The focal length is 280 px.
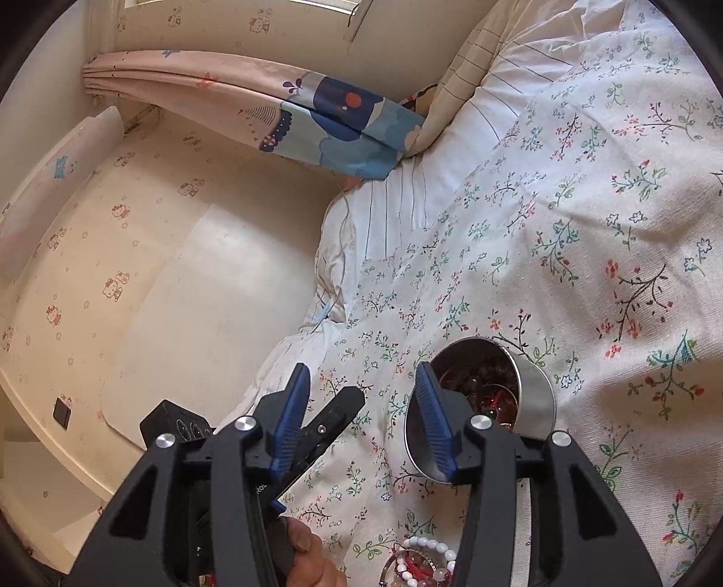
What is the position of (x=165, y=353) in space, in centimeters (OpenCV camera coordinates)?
(-63.8, 16.2, 72.2)

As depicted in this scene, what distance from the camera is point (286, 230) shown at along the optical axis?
104.5 cm

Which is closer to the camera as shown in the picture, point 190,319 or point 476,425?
point 476,425

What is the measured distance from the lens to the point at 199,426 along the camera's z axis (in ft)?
0.605

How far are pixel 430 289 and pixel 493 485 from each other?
1.078 ft

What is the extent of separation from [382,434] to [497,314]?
0.220m

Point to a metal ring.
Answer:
[391, 569]

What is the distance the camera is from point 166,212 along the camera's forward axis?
879mm

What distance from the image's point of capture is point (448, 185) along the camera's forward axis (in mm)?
493

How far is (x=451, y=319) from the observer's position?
26.1cm

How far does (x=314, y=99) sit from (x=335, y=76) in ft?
0.605

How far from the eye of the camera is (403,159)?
0.786 m

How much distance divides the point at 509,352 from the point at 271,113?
1.017 metres

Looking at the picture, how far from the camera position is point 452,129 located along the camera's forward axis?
1.852ft

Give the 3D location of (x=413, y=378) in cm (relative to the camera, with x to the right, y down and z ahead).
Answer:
(5.3, 7.8, 28.1)

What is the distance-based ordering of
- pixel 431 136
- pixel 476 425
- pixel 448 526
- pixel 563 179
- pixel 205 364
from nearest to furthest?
pixel 476 425 → pixel 448 526 → pixel 563 179 → pixel 431 136 → pixel 205 364

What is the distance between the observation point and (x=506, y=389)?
0.158 meters

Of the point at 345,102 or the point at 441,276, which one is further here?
the point at 345,102
